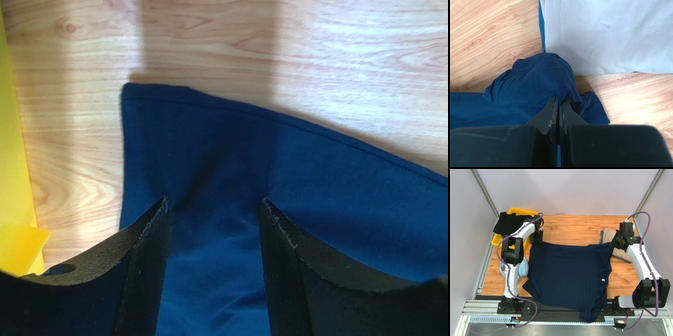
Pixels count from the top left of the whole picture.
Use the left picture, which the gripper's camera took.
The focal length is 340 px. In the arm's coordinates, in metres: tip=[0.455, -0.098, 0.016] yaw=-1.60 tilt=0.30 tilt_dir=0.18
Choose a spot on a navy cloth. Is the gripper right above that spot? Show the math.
Navy cloth: pixel (315, 197)
Spot straight below the gripper: (214, 204)
Gap right in the image ≈ 0.043 m
Gap up in the image ≈ 0.007 m
Image right, in the arm's axes = (cos(yaw), sin(yaw)) = (cos(-1.60), sin(-1.60)) = (-0.029, -1.000)
Image up, in the arm's axes = (-sin(yaw), cos(yaw)) = (1.000, -0.029)
Move = gap right × image right + gap up × image up = 0.043 × (-0.029, -1.000) + 0.007 × (1.000, -0.029) = (0.006, -0.043) m
Goal = tip + move = (0.455, -0.098) + (0.006, -0.043) = (0.461, -0.141) m
Length of the move = √(0.006² + (-0.043)²) = 0.043 m
Lined up (within 0.02 m)? 0.043 ≥ 0.02, so no
